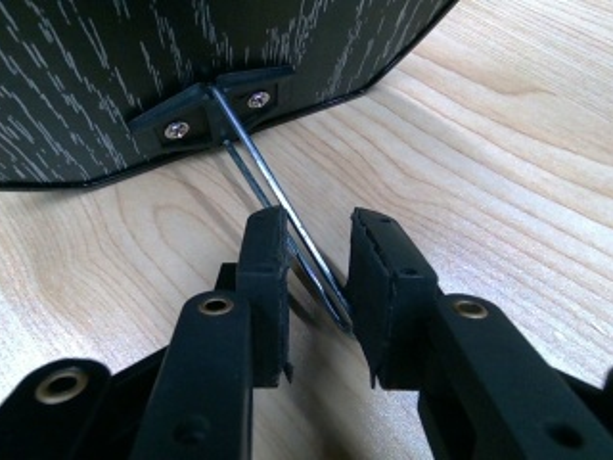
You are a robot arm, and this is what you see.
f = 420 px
From where the picture was taken, the spot at pixel (x=380, y=355) is about 7.6 centimeters away.
The camera's distance to the spot at pixel (x=435, y=334) comes out to 7.0 centimeters.
The spot at pixel (x=514, y=211) is at a depth of 12.6 centimeters.
Relative to the camera, the spot at pixel (x=259, y=177) sits at a depth of 13.0 centimeters.
The camera's distance to the spot at pixel (x=322, y=376) comes out to 10.0 centimeters.
Between the spot at pixel (x=198, y=322) and the spot at pixel (x=435, y=110), the one that comes first in depth is the spot at pixel (x=198, y=322).
